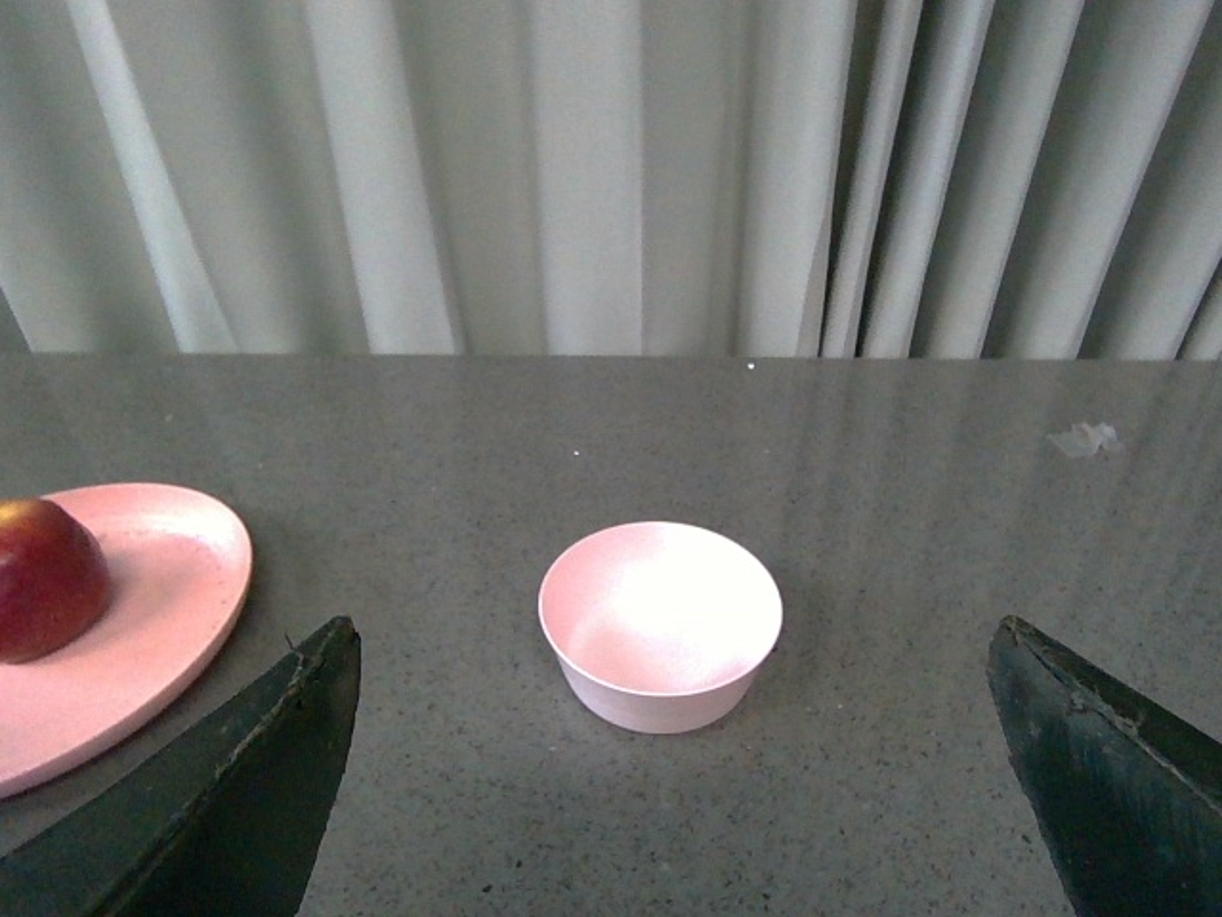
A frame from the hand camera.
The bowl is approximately 120 mm in width.
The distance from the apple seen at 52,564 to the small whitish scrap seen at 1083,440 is 697 mm.
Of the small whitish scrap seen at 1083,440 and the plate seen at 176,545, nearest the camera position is the plate.
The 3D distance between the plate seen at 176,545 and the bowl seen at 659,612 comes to 306 mm.
